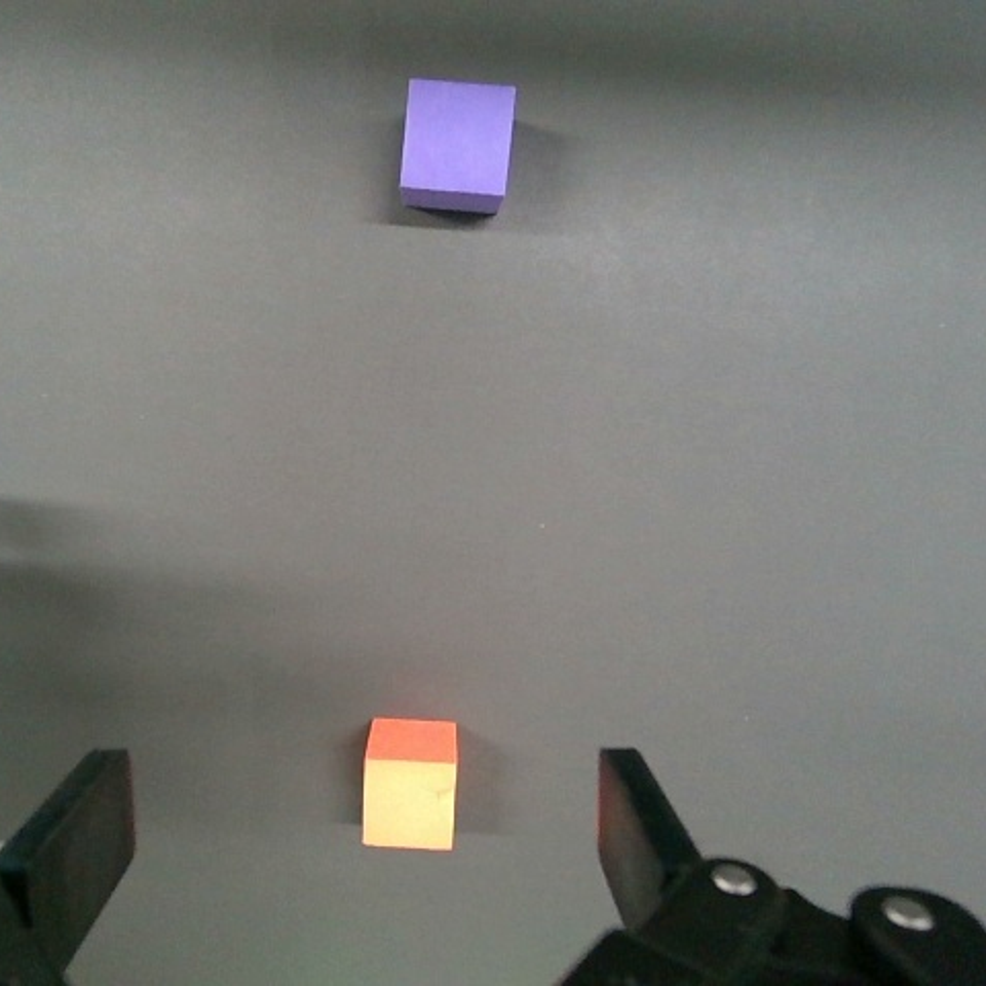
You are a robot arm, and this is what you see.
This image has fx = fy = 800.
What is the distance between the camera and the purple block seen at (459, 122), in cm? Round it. The camera is 45 centimeters from the purple block seen at (459, 122).
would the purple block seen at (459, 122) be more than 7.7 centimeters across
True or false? false
